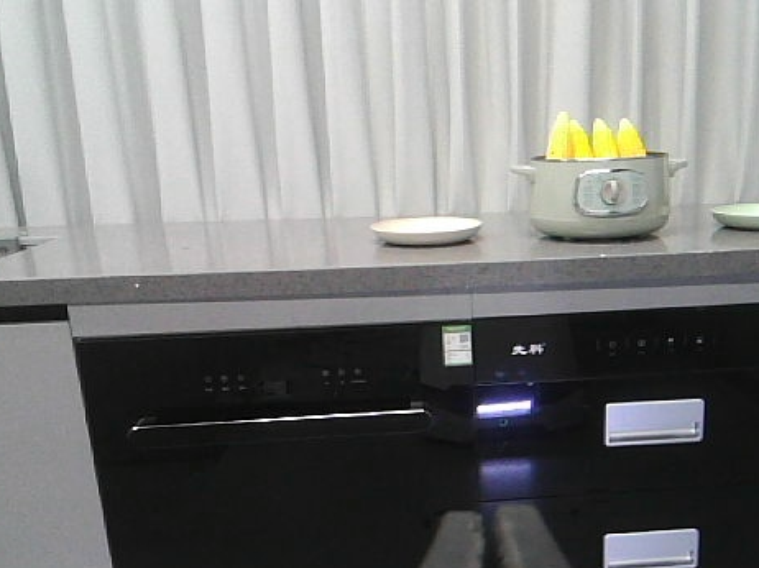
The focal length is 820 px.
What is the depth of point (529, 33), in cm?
173.1
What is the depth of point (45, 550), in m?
1.288
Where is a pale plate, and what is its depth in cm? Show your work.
Location: (436, 233)
Edge pixels: (373, 231), (477, 231)
Size in the image = 477 - 373 = 104 px
Real size: about 17.5 cm
Distance from the camera = focal length * real size / size in the image = 820 * 17.5 / 104 = 138.0 cm
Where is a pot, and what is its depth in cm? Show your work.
Location: (582, 197)
Edge pixels: (530, 198), (668, 194)
Size in the image = sqrt((668 - 530)^2 + (198 - 194)^2) = 138 px
Real size: about 22.9 cm
Distance from the camera = focal length * real size / size in the image = 820 * 22.9 / 138 = 136.1 cm
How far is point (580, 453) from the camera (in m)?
1.340
